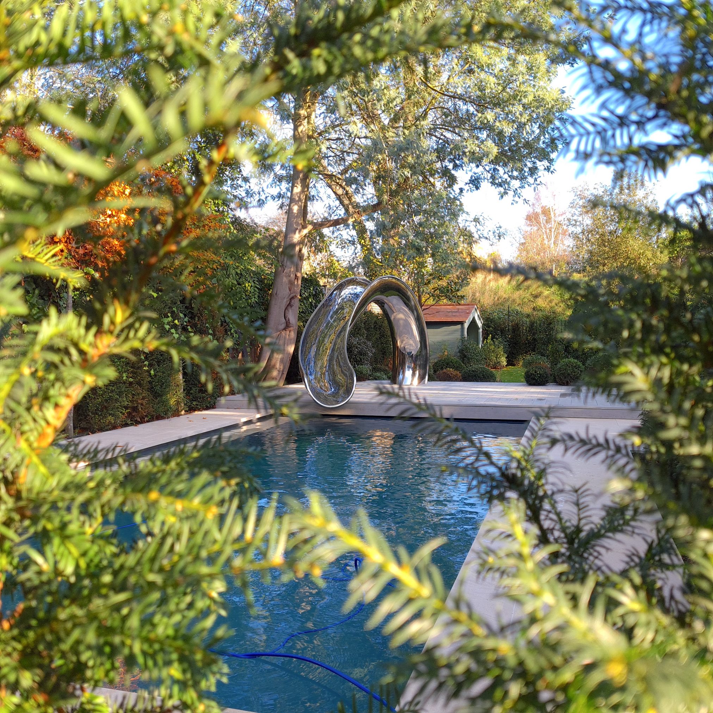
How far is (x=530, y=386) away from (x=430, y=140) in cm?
685

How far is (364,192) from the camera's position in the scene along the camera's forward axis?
52.2 ft

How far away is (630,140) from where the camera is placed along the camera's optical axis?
0.77 metres

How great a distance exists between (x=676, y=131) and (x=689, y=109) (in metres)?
0.04

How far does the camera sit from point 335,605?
4445mm

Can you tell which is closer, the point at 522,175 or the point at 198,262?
the point at 198,262

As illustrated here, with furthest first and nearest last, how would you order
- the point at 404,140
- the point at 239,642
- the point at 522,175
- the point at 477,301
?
the point at 477,301
the point at 522,175
the point at 404,140
the point at 239,642

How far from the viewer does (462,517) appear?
6230 mm

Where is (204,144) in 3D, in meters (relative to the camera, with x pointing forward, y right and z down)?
(12.85, -3.11, -4.34)

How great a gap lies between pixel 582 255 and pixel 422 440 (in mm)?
20245

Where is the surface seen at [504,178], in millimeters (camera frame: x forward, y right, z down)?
(16734, 3932, -4738)

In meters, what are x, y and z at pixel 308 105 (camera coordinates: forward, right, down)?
(13.91, -1.06, -5.54)

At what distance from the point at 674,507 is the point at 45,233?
613mm

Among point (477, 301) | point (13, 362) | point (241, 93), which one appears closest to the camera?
point (241, 93)

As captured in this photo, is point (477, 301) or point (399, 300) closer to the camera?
point (399, 300)

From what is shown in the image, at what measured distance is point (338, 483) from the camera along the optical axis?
7469mm

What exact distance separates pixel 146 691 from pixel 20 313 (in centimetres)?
51

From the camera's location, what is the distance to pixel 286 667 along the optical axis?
146 inches

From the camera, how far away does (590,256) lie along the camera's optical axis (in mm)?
24875

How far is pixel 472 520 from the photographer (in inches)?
243

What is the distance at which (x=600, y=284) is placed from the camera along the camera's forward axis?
82cm

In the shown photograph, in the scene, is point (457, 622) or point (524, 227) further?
point (524, 227)

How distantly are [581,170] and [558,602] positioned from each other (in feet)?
1.76
